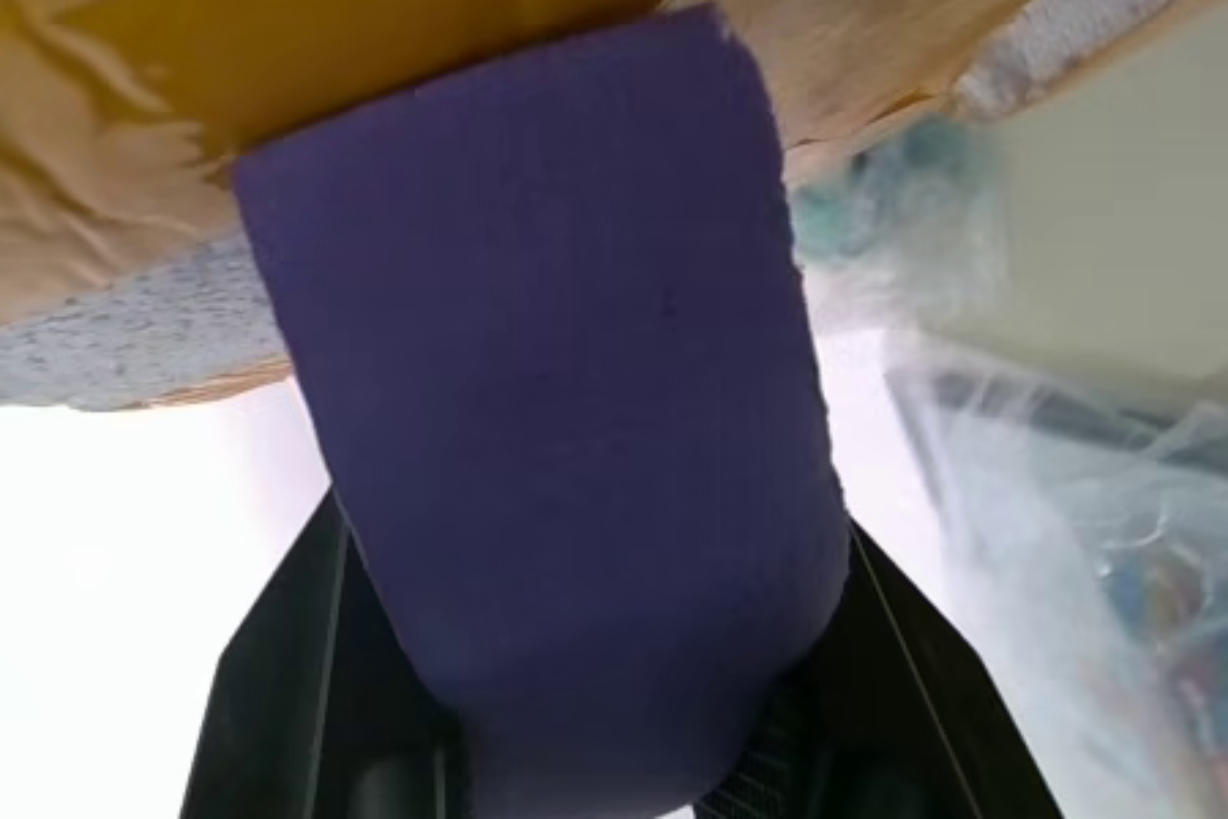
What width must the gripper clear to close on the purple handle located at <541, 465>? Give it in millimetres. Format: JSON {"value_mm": 27}
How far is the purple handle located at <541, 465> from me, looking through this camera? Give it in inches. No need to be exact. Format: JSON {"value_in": 2}
